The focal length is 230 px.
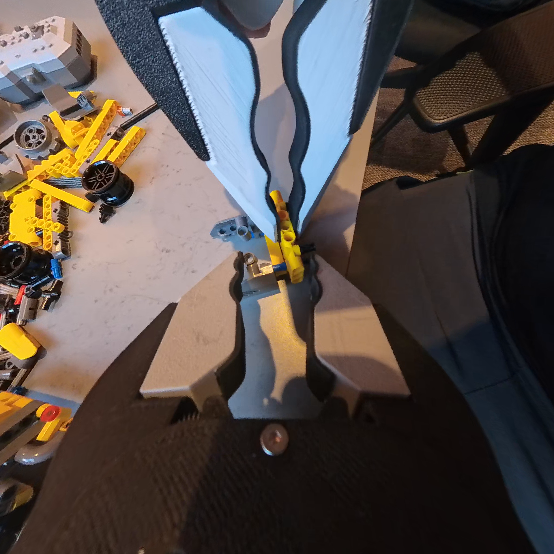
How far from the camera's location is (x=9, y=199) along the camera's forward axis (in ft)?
0.700

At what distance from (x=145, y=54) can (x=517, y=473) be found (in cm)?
36.2

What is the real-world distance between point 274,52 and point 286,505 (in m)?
0.315

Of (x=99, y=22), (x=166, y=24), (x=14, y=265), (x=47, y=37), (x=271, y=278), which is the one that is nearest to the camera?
(x=166, y=24)

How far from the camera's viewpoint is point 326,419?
0.056m

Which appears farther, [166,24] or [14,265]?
[14,265]

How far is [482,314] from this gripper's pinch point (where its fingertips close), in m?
0.218

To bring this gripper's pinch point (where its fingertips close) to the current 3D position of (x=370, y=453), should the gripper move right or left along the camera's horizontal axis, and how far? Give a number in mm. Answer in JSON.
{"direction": "right", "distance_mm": 19}

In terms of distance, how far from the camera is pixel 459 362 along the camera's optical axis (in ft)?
0.740

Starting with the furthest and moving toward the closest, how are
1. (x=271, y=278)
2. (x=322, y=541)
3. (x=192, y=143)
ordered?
1. (x=271, y=278)
2. (x=192, y=143)
3. (x=322, y=541)

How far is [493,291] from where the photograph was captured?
220 millimetres

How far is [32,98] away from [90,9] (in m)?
0.156

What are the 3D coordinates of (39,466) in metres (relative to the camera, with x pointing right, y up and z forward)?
(-0.135, -0.108, 0.132)

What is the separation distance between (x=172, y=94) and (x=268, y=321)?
0.123 m

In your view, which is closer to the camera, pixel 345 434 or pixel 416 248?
pixel 345 434

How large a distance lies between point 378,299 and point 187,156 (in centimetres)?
24.0

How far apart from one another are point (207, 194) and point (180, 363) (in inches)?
6.10

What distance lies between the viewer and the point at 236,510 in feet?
0.133

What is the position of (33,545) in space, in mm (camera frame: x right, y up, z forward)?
(-42, -46, 40)

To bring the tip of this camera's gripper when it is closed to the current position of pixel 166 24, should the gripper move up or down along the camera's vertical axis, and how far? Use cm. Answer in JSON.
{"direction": "up", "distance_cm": 5.8}

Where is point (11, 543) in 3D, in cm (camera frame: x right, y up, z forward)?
(-13.2, -13.3, 11.6)

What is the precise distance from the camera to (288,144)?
0.193 meters

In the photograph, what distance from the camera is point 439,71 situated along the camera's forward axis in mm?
239

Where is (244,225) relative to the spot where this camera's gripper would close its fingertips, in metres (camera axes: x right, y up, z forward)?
(-0.022, 0.021, 0.009)

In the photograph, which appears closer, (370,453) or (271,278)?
(370,453)

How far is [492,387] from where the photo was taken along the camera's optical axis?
0.700 ft

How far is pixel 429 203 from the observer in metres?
0.275
